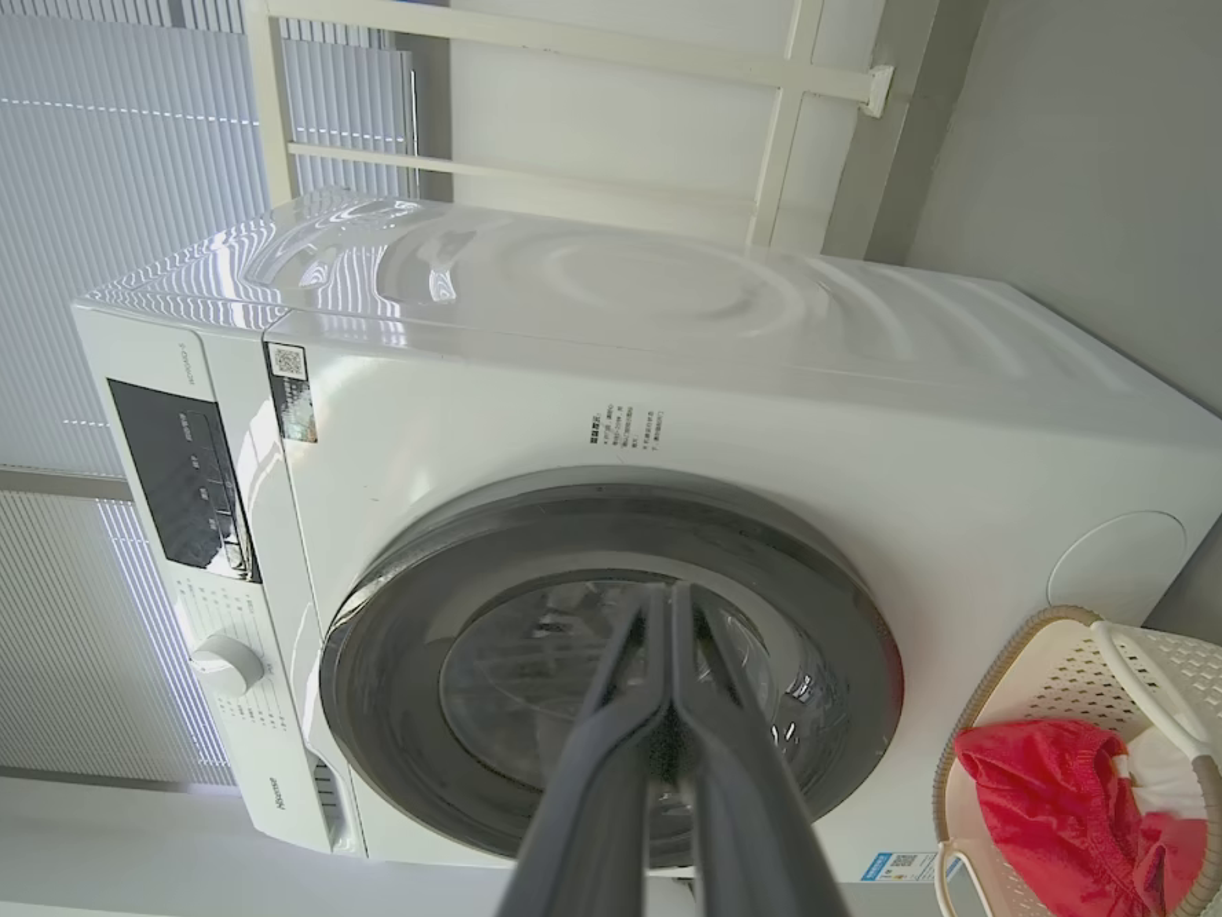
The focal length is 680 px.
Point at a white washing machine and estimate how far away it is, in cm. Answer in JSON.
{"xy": [475, 415], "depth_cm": 43.0}
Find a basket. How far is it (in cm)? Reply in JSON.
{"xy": [1203, 697], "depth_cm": 37.9}
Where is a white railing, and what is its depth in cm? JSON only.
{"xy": [787, 73], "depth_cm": 99.7}
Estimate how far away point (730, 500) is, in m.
0.43
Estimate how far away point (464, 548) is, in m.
0.44
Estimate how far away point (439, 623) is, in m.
0.50
